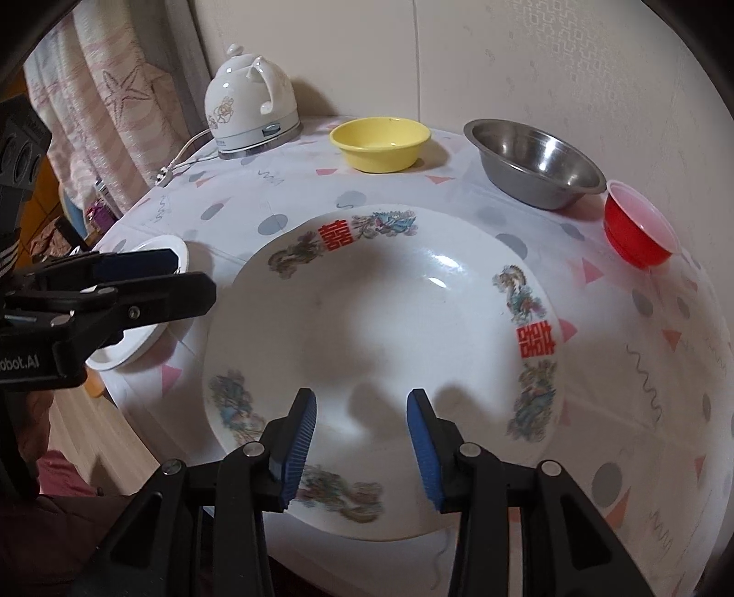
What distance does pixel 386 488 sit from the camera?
109 millimetres

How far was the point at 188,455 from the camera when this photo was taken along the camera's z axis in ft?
0.48

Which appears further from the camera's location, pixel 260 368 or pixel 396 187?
pixel 396 187

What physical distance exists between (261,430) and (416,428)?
0.07 m

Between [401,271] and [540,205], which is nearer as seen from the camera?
[401,271]

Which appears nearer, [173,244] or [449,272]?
[449,272]

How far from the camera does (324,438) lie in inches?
5.40

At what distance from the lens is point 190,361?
18.2 centimetres

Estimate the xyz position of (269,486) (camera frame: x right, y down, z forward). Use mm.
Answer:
(-24, 42, 60)

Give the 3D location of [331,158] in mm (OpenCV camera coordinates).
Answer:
(-40, -205, 320)

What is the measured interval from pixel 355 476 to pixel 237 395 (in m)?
0.07

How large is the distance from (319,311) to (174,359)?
0.407 ft

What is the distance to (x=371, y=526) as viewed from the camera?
9.3 centimetres

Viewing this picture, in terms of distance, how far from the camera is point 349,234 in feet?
0.63

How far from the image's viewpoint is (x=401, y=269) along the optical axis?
18.9cm

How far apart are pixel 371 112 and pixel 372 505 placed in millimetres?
516

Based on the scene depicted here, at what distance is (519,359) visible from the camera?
135mm

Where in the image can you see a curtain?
(115, 92)
